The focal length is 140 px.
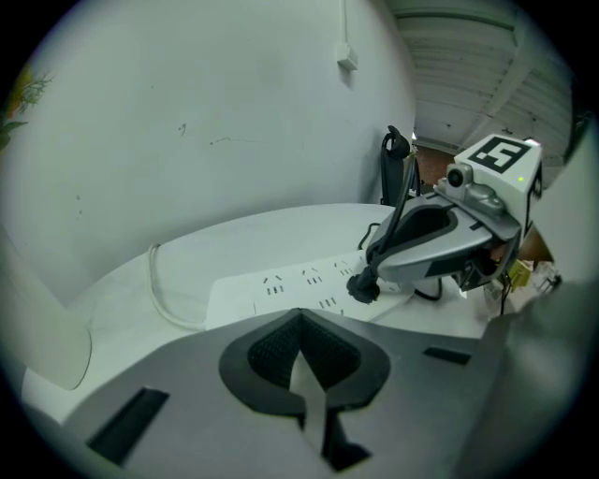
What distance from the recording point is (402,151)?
2.194 ft

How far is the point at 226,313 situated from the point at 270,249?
0.13 meters

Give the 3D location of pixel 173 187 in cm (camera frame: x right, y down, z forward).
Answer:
(-25.5, -10.6, 21.8)

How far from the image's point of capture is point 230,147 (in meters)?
0.26

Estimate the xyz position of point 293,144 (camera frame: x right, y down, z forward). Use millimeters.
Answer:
(-20, -282, 368)

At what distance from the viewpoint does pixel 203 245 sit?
0.23 metres

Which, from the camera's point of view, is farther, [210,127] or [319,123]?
[319,123]

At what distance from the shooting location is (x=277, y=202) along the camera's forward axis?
419mm

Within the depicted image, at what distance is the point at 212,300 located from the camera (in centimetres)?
12.2

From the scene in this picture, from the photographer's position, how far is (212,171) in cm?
26.2

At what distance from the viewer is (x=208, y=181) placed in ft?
0.87

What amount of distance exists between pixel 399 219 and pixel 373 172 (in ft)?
3.07

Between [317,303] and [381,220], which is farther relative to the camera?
[381,220]

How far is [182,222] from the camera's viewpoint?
0.26 meters

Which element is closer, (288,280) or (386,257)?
(386,257)

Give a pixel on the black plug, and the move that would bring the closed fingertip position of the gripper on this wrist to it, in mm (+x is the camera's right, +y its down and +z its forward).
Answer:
(363,286), offset (56, -6, 21)

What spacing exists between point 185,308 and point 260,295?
0.324 ft

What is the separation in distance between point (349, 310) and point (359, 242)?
177 millimetres
